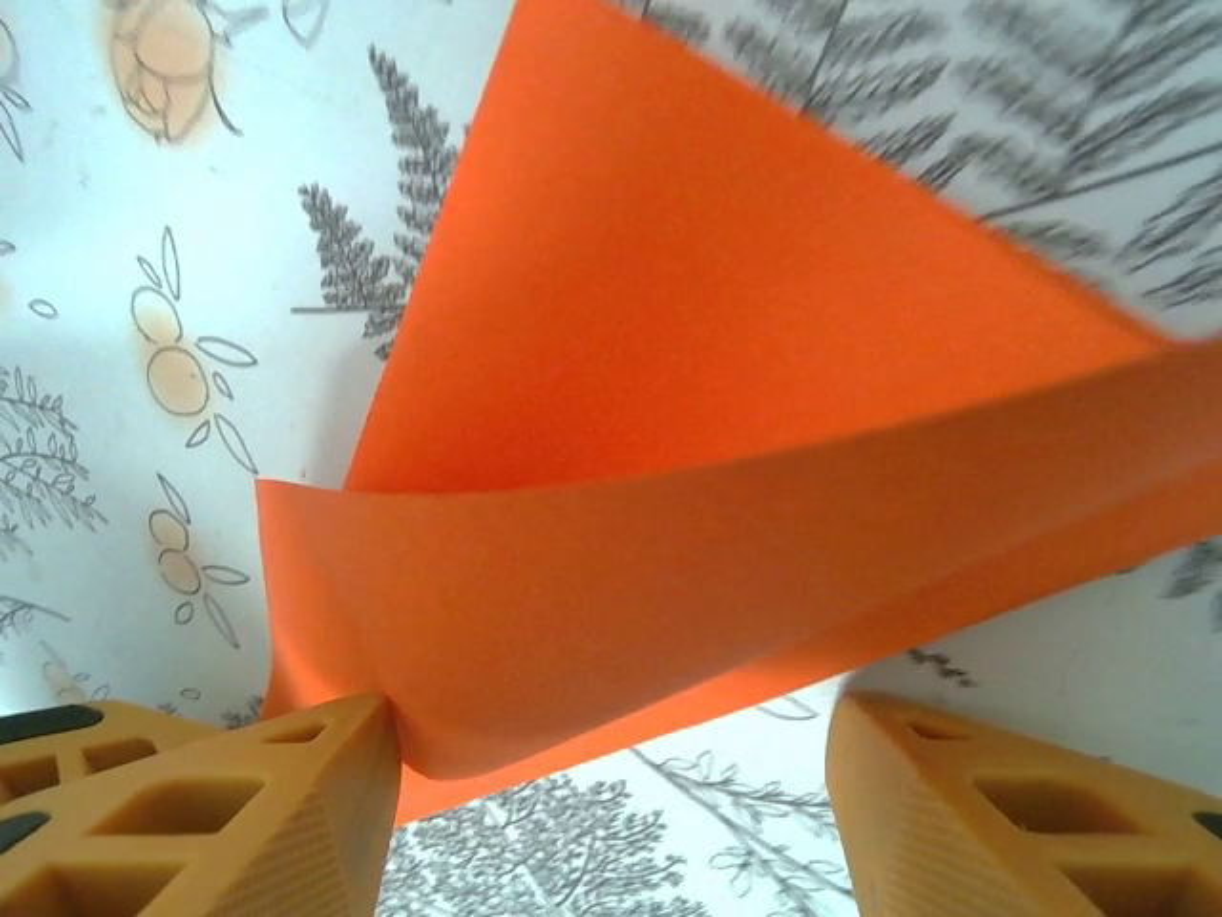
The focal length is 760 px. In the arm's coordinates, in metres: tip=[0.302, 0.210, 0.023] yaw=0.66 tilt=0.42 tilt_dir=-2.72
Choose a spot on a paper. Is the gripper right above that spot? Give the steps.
Paper: pixel (701, 390)
Going straight down, the gripper lands at: (620, 727)
Offset right in the picture ≈ 0.007 m
Offset up in the picture ≈ 0.043 m
Picture right, in the arm's axes = (cos(yaw), sin(yaw)) = (cos(0.66), sin(0.66)) = (0.790, 0.613)
Picture up, in the arm's axes = (-sin(yaw), cos(yaw)) = (-0.613, 0.790)
Move = offset right × picture right + offset up × picture up = 0.007 × (0.790, 0.613) + 0.043 × (-0.613, 0.790) = (-0.021, 0.038) m
Goal = tip + move = (0.302, 0.210) + (-0.021, 0.038) = (0.281, 0.248) m
Length of the move = √((-0.021)² + 0.038²) = 0.043 m
Lined up (within 0.02 m)? 0.043 ≥ 0.02, so no
